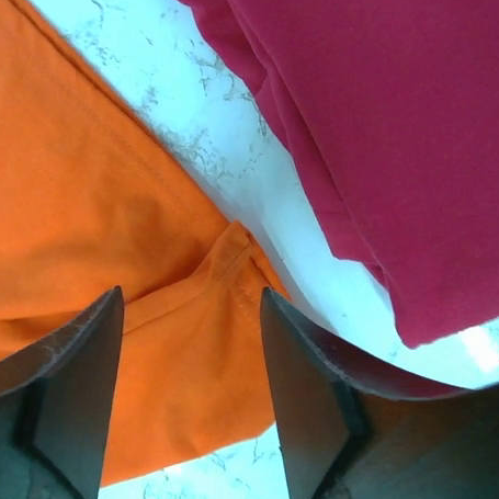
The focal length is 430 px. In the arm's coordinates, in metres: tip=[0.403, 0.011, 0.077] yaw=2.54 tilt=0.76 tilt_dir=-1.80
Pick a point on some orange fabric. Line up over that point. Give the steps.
Orange fabric: at (12, 193)
Where the gripper would land: (220, 275)
Offset right in the picture ≈ -0.126 m
Offset up in the picture ≈ 0.032 m
Picture right, in the arm's axes = (cos(yaw), sin(yaw)) = (cos(2.54), sin(2.54)) = (-0.824, 0.566)
Picture up, in the arm's axes = (-sin(yaw), cos(yaw)) = (-0.566, -0.824)
Move = offset right · picture right + offset up · picture up = -0.126 · (-0.824, 0.566) + 0.032 · (-0.566, -0.824) = (0.086, -0.098) m
Target = tip + move = (0.403, 0.011) + (0.086, -0.098) = (0.489, -0.087) m
Distance to move = √(0.086² + (-0.098)²) = 0.130 m
Already lined up (within 0.02 m)? 0.130 ≥ 0.02, so no
